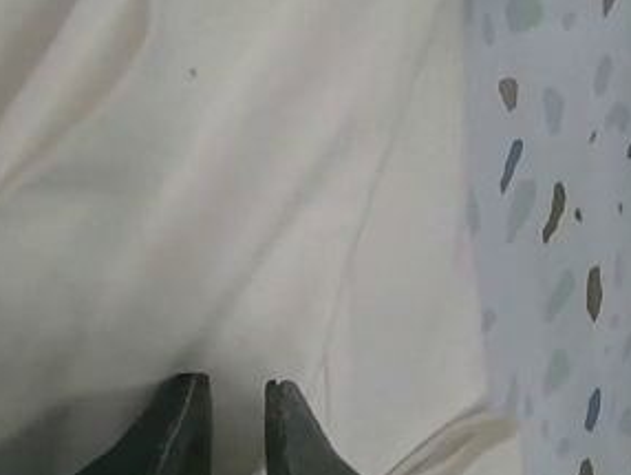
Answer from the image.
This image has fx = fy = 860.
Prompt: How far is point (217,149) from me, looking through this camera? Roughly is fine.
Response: Maybe 14 cm.

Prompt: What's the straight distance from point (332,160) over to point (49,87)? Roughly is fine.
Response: That's roughly 6 cm.

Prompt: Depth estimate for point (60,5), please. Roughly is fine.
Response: 12 cm, roughly.

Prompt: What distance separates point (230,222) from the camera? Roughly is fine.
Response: It's about 14 cm away.

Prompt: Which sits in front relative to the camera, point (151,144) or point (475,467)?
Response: Point (151,144) is nearer.

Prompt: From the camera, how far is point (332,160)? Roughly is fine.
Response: I'd say 16 cm.

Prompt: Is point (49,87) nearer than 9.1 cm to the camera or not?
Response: nope

